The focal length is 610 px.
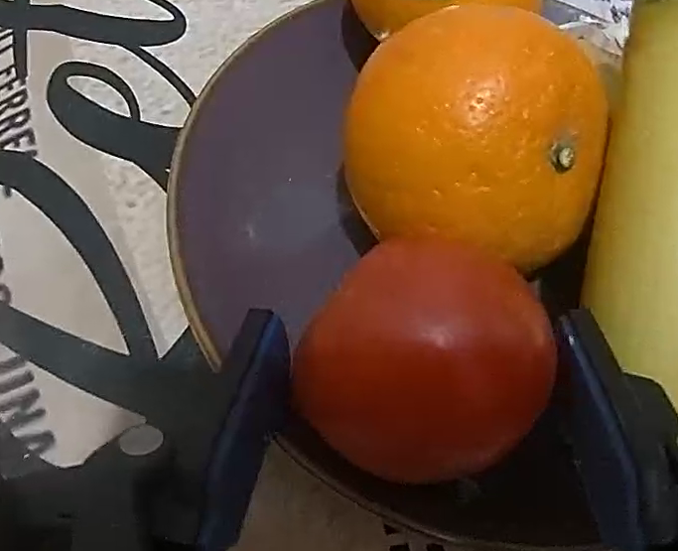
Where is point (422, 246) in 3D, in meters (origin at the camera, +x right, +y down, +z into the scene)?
(0.015, -0.005, 0.108)

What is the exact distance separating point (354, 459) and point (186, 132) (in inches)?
3.80

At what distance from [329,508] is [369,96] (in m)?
0.096

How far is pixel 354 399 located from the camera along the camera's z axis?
96 mm

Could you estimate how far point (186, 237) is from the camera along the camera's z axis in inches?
5.55

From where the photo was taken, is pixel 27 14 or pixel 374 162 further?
pixel 27 14

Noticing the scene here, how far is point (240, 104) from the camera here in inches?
6.52

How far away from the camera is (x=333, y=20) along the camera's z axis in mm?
185

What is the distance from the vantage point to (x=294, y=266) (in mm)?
152

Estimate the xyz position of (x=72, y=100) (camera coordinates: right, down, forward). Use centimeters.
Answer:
(-8.8, -5.2, 17.9)

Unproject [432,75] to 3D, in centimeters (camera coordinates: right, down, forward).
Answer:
(1.9, -4.0, 11.7)

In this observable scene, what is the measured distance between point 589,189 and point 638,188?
15mm

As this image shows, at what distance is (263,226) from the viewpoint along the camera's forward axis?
153mm

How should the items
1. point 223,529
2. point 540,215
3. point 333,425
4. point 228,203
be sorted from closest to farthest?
point 223,529
point 333,425
point 540,215
point 228,203

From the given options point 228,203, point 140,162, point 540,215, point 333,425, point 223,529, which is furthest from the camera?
point 140,162

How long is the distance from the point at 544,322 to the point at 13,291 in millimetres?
133

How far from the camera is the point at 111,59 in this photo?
18.9 centimetres

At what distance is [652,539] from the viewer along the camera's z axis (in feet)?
0.209

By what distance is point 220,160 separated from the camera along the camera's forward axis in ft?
0.513

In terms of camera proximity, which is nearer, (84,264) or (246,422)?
(246,422)

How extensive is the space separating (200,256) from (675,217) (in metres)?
0.105

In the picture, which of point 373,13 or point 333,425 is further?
point 373,13

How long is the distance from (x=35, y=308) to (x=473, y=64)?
0.410 ft
